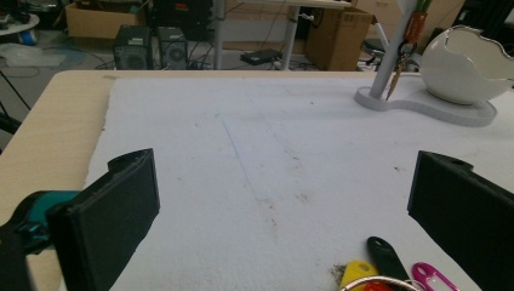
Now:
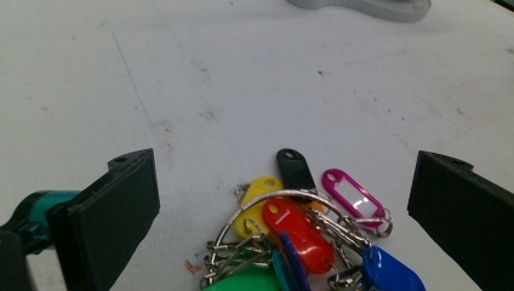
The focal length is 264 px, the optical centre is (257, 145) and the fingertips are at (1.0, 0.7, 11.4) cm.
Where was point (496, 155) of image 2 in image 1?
out of view
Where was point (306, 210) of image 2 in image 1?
out of view
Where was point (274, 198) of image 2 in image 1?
[372, 283]
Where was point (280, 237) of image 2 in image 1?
out of view
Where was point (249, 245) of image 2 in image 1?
out of view
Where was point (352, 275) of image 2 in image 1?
out of view
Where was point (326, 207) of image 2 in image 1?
out of view
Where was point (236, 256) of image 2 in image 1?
out of view
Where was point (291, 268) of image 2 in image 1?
out of view
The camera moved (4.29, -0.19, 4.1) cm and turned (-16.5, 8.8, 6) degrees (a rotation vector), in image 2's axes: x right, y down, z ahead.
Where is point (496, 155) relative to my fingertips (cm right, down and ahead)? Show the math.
In image 1: out of view, so can't triangulate
Depth by eye ≈ 23.2 cm
Right of the camera ≈ 21.2 cm
Down from the camera ≈ 0.9 cm
From the fingertips = (right, down, depth) − fingertips = (21.2, 0.9, 23.2) − (1.0, 0.7, 11.4) = (20.2, 0.2, 11.8) cm
If I closed now, would that point be between the fingertips? no
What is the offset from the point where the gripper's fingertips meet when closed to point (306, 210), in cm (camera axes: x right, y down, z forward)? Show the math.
In image 1: out of view, so can't triangulate
Depth by eye ≈ 15.4 cm
Right of the camera = (x − centre x) × depth / focal length = (306 − 257) × 15.4 / 264 = 2.9 cm
Down from the camera = (y − centre y) × depth / focal length = (210 − 145) × 15.4 / 264 = 3.8 cm
From the fingertips = (right, down, depth) − fingertips = (2.9, 3.8, 15.4) − (1.0, 0.7, 11.4) = (1.9, 3.1, 4.0) cm
If I closed now, would that point be between the fingertips? no
